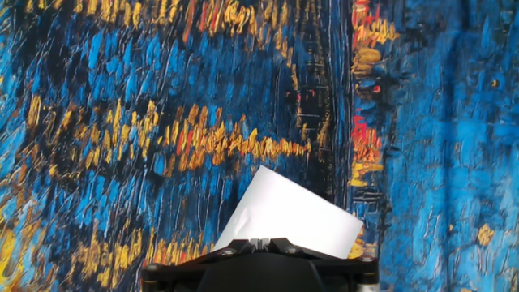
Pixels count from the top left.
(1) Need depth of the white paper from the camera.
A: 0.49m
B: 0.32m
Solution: B
